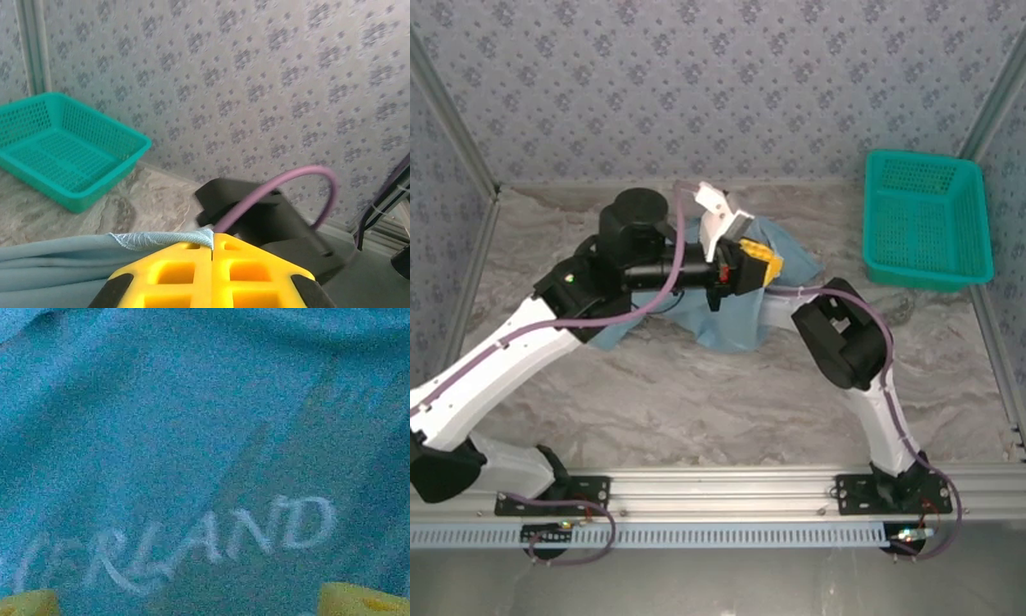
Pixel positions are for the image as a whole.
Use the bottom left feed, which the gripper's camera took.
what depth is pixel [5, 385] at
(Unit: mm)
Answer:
I'd estimate 154 mm.
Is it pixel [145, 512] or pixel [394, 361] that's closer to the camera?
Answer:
It looks like pixel [145, 512] is nearer.
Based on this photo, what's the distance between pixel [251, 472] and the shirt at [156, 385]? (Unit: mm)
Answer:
Roughly 44 mm.
